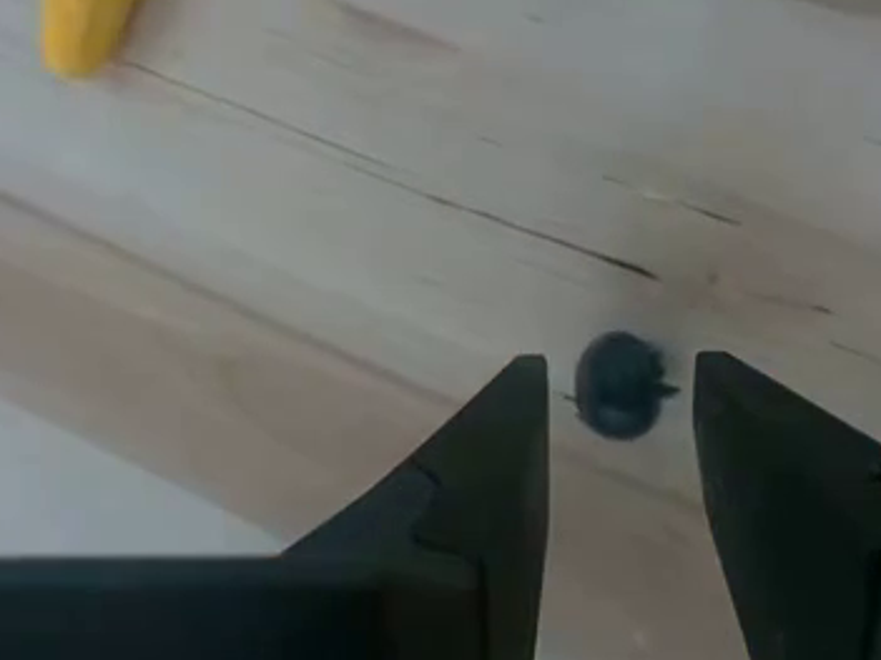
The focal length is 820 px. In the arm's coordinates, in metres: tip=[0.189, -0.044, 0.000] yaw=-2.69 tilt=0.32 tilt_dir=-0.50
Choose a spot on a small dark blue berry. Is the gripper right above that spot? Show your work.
Small dark blue berry: at (616, 385)
Spot straight below the gripper: (633, 361)
Error right in the picture ≈ -0.003 m
Error up in the picture ≈ -0.003 m
Picture right, in the arm's axes = (cos(yaw), sin(yaw)) = (cos(-2.69), sin(-2.69)) = (-0.900, -0.436)
Picture up, in the arm's axes = (-sin(yaw), cos(yaw)) = (0.436, -0.900)
Move = error right × picture right + error up × picture up = -0.003 × (-0.900, -0.436) + (-0.003) × (0.436, -0.900) = (0.001, 0.004) m
Target = tip + move = (0.189, -0.044) + (0.001, 0.004) = (0.190, -0.040) m
Distance to move = √(0.001² + 0.004²) = 0.004 m
Lined up (within 0.02 m)? 0.004 < 0.02, so yes
